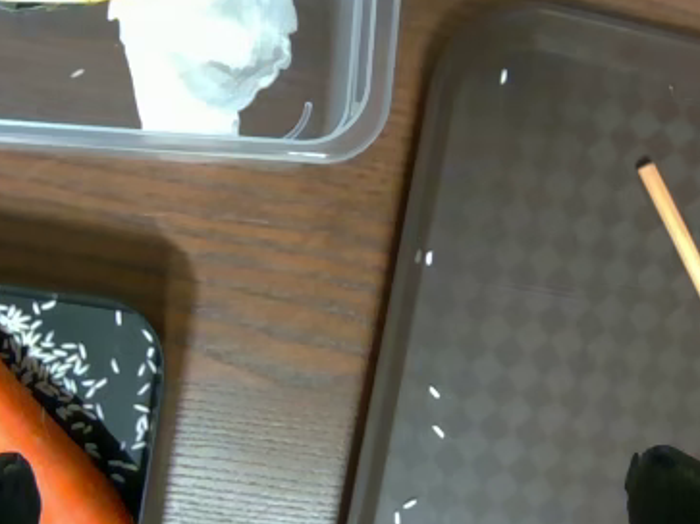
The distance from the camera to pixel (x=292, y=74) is 273 millimeters.
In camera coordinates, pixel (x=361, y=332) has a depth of 282 millimeters.
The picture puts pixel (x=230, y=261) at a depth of 274 millimeters.
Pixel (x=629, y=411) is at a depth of 295 millimeters.
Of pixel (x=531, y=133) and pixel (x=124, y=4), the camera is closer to pixel (x=124, y=4).
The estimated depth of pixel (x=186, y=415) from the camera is 274 millimeters.
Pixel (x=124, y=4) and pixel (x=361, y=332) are 167 millimeters apart.
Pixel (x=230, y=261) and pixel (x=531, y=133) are 147 millimeters apart.
